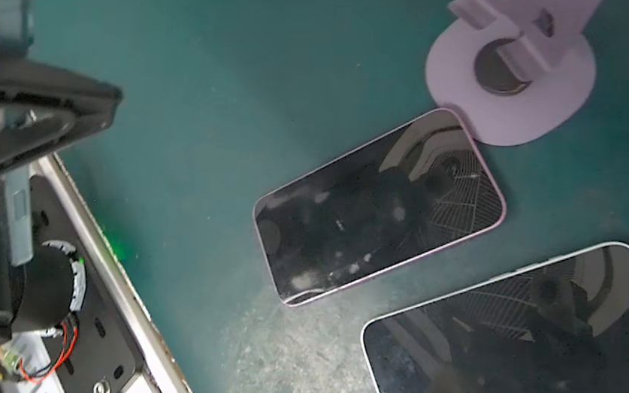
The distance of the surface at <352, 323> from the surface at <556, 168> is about 14.3 cm.
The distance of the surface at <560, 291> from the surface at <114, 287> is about 29.8 cm.
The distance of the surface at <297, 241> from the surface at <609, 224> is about 17.0 cm.
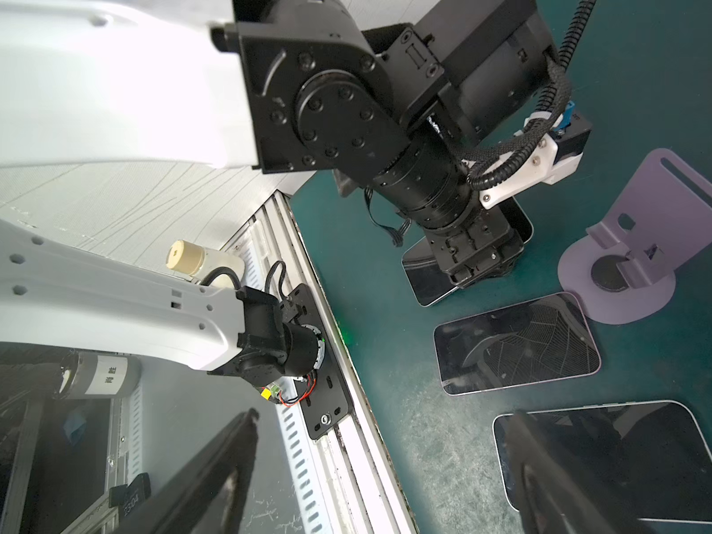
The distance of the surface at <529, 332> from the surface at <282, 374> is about 26.5 cm.
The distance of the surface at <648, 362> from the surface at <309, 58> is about 32.3 cm.
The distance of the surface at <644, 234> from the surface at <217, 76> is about 27.7 cm.
